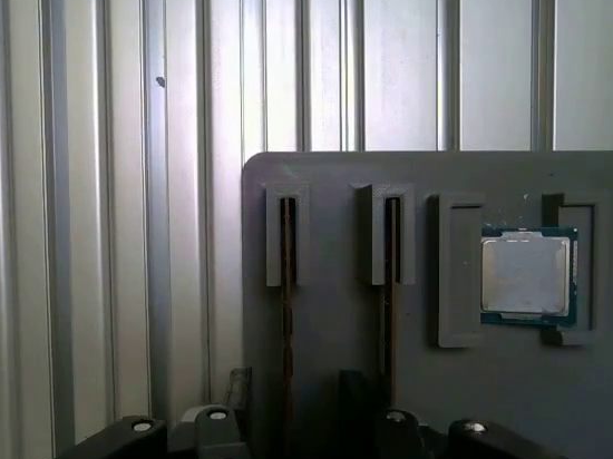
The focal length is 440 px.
Test: the processor chip at [527, 276] width greater than 0.081 m?
No.
